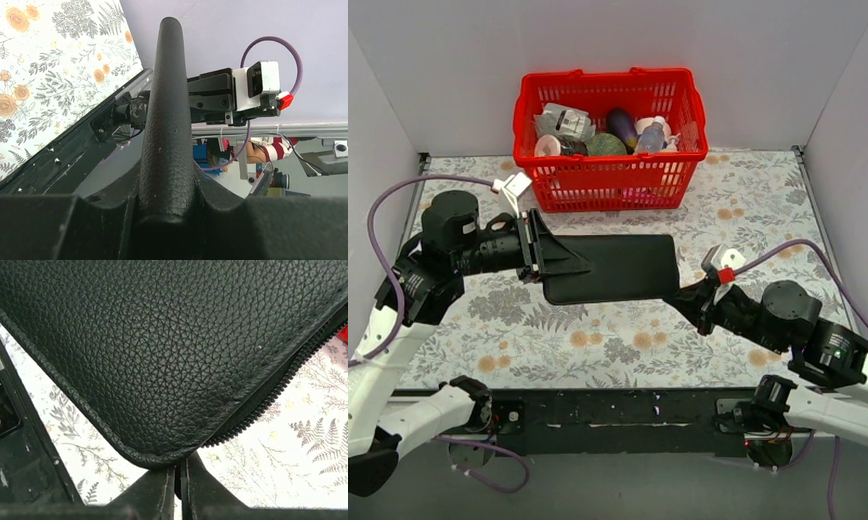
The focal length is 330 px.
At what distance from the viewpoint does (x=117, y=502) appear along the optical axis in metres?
0.079

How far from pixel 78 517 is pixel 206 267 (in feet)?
0.312

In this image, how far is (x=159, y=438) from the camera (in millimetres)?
99

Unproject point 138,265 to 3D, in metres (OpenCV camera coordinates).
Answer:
(-0.012, -0.042, 0.111)

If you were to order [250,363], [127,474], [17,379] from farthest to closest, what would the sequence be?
[17,379] > [127,474] > [250,363]

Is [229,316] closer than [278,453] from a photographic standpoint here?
Yes

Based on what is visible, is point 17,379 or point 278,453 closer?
point 278,453

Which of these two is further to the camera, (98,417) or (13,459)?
(13,459)

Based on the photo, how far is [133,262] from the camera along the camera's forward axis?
0.366 ft

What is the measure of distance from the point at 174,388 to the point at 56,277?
5.5cm

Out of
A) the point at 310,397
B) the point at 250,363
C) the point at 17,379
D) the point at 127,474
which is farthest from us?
the point at 17,379

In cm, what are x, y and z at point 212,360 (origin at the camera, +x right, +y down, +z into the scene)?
(1.2, -0.9, 10.1)

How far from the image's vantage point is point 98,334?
0.106m

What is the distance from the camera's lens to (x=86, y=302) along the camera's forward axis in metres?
0.108

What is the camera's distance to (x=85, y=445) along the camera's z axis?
46.1 cm

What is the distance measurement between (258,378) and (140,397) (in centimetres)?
3.7

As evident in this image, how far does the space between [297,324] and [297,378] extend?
43.6 cm

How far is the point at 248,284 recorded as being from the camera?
10.7cm

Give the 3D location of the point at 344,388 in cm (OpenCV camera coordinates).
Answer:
(26.4, -0.3, 49.3)

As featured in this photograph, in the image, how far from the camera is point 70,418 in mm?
488

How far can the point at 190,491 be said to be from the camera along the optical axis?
0.285 ft

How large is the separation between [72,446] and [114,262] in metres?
0.392

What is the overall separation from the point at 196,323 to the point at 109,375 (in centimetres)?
3.2
